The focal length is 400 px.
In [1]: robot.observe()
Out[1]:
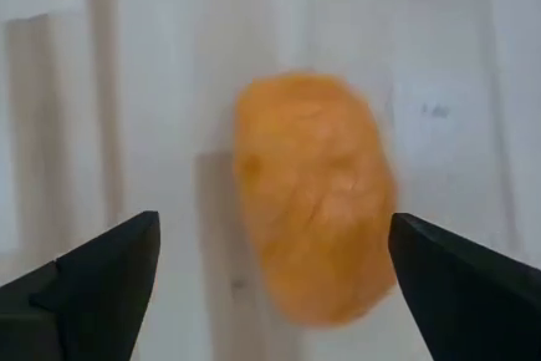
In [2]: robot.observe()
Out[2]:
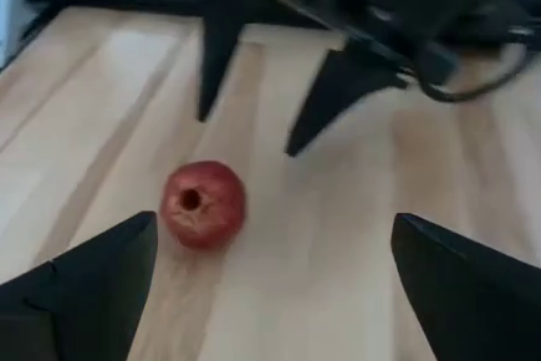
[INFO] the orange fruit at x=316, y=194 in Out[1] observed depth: 12.8 cm
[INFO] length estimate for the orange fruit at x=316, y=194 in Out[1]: 8.8 cm
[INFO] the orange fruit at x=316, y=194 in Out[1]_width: 5.3 cm
